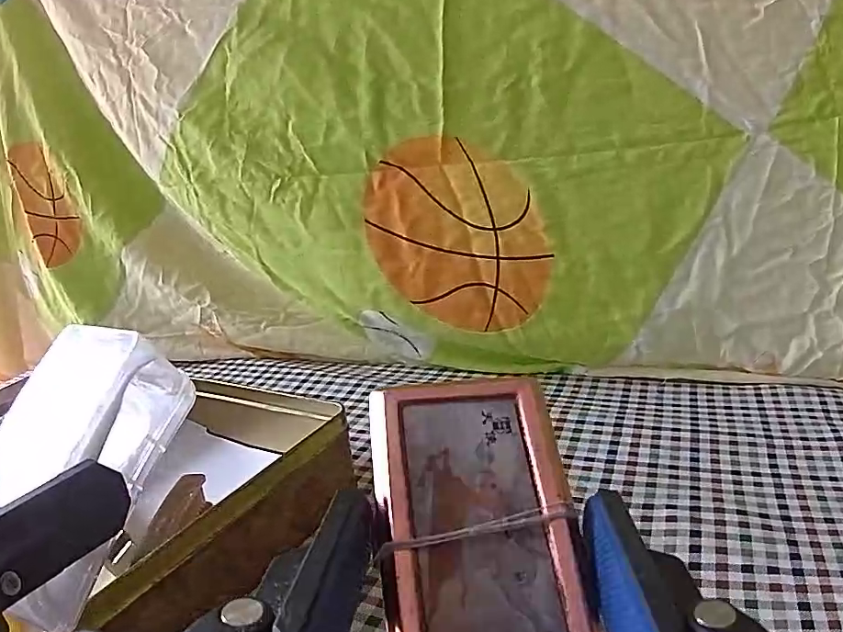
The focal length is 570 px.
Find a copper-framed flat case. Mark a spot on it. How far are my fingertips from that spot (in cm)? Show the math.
Where the fingertips would meet: pixel (479, 513), depth: about 12.9 cm
Copper-framed flat case: pixel (486, 544), depth: about 10.9 cm
Forward = object depth - fingertip depth = 10.9 - 12.9 = -2.0 cm
Right of the fingertips: about 0.1 cm
Down from the fingertips: about 0.1 cm
Total distance = sqrt(forward^2 + right^2 + down^2) = sqrt((-2.0)^2 + 0.1^2 + 0.1^2) = 2.0 cm
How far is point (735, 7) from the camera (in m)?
0.338
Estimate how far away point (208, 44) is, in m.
0.419
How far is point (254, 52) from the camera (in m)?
0.414
